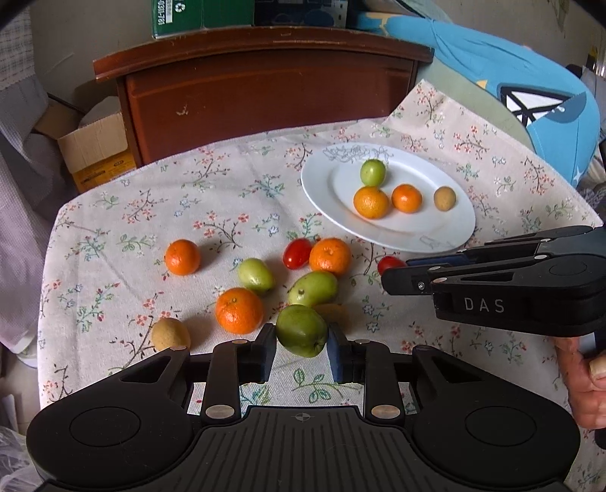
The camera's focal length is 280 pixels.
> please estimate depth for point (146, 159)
31.1 centimeters
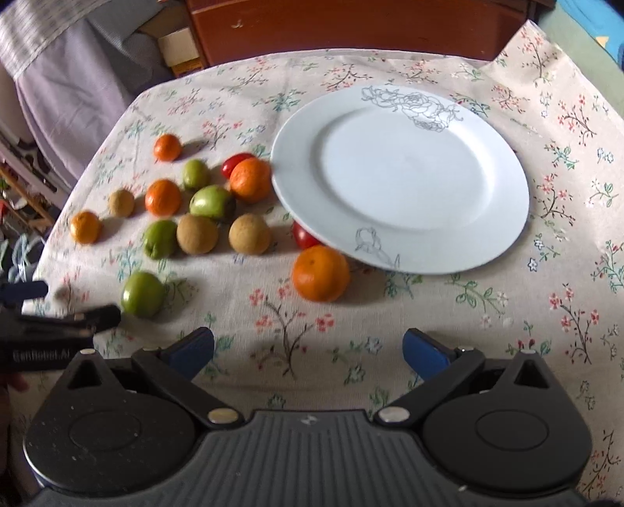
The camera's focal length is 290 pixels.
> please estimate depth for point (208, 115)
29.0 centimeters
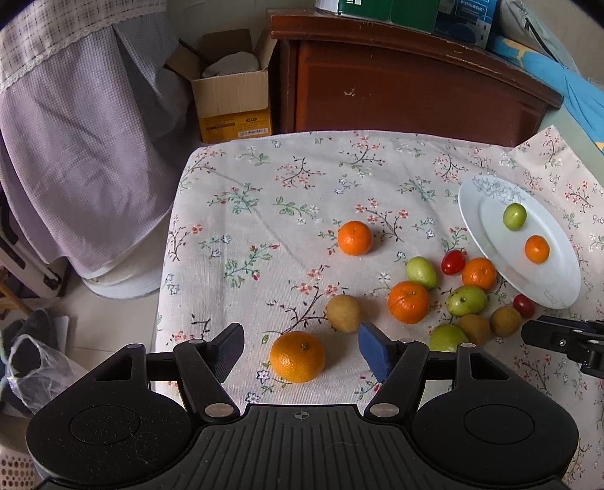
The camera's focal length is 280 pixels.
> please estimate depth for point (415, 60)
26.1 centimeters
